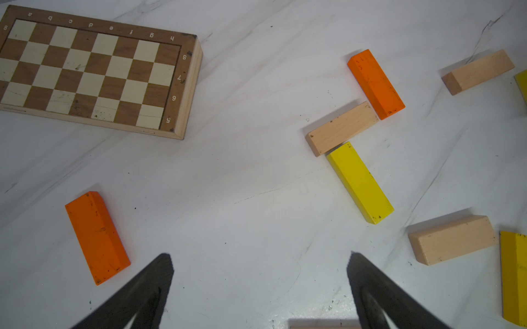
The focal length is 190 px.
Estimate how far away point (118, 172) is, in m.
0.22
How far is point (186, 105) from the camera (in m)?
0.23
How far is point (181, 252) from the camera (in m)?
0.21
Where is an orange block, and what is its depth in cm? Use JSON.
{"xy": [97, 236], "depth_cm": 19.5}
